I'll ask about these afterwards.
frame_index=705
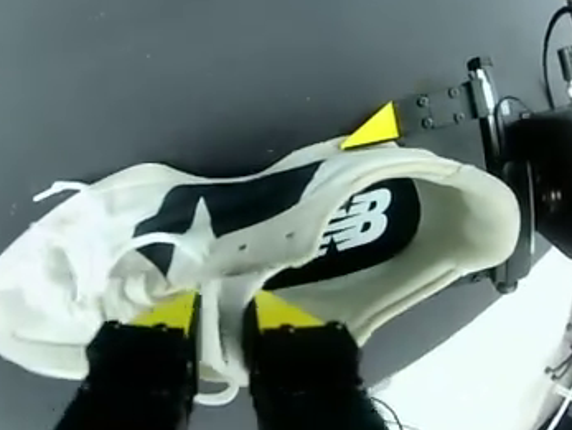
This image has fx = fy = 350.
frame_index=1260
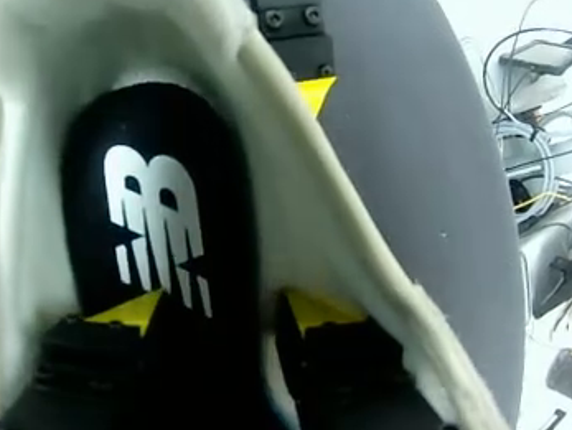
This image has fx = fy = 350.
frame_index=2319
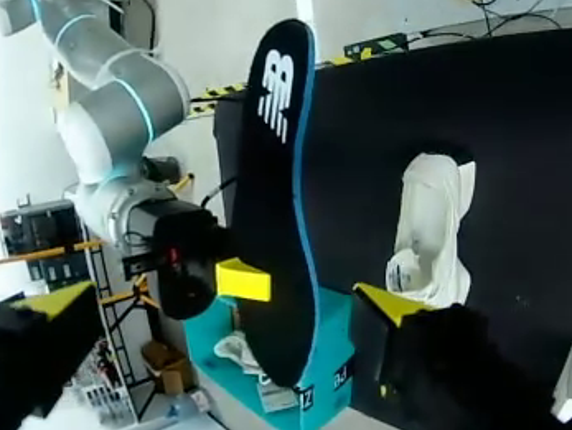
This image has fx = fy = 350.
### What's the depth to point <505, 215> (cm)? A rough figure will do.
~41 cm

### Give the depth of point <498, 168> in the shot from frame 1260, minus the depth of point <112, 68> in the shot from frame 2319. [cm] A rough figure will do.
-18 cm

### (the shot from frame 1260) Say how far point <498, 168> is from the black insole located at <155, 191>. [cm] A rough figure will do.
~19 cm

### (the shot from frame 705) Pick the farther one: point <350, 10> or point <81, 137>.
Point <350, 10>

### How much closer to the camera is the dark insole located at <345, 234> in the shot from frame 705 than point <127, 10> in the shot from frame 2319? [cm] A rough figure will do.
242 cm

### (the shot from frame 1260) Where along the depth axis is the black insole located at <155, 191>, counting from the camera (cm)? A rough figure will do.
~10 cm

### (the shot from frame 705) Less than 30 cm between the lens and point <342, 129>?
Yes

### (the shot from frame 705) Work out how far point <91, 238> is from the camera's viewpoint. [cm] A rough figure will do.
~16 cm

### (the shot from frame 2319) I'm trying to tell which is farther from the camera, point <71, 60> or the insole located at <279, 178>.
Point <71, 60>

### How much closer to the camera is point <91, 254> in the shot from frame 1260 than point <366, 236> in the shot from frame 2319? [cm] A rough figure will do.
49 cm

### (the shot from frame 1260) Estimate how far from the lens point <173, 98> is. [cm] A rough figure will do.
~9 cm

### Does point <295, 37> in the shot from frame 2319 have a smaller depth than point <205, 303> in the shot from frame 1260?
No

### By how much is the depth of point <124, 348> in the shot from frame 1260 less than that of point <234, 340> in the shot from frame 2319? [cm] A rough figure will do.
73 cm

